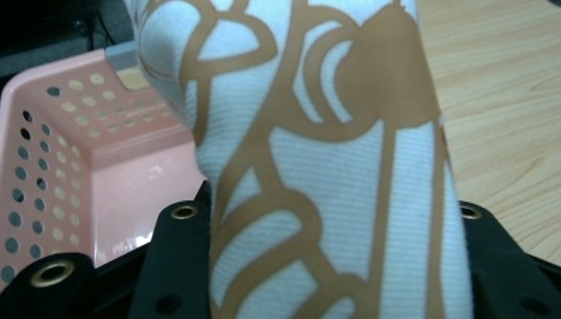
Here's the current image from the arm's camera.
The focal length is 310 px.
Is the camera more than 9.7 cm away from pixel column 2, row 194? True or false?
True
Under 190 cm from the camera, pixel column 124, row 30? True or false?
True
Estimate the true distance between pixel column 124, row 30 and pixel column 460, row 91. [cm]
Approx. 151.0 cm
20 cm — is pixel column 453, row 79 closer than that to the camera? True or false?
False
